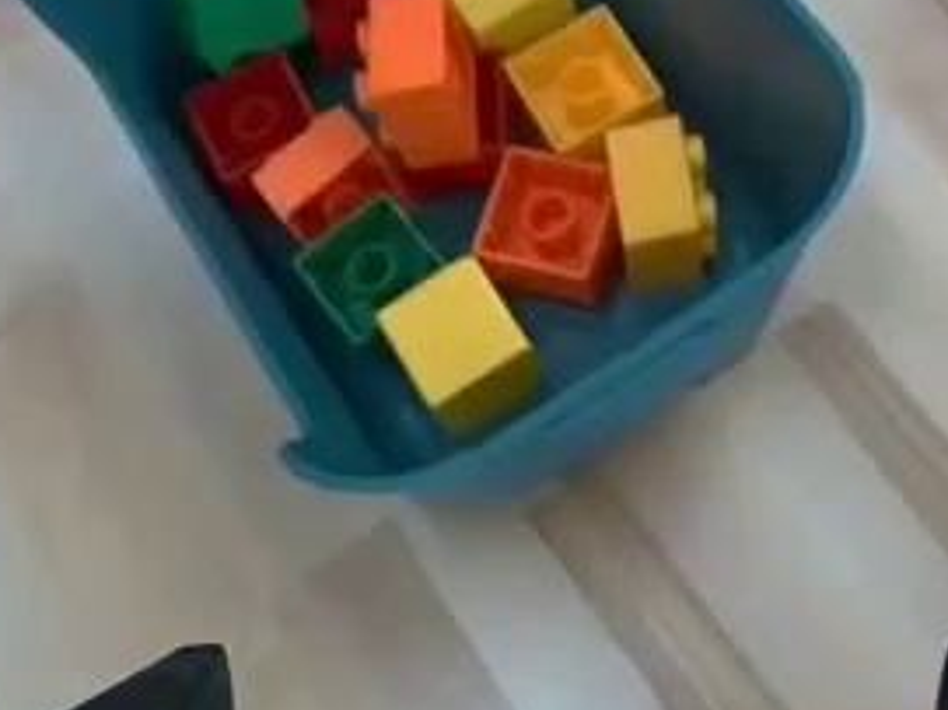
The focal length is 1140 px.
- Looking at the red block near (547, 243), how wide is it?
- About 36 mm.
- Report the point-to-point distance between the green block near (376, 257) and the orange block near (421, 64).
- About 53 mm.
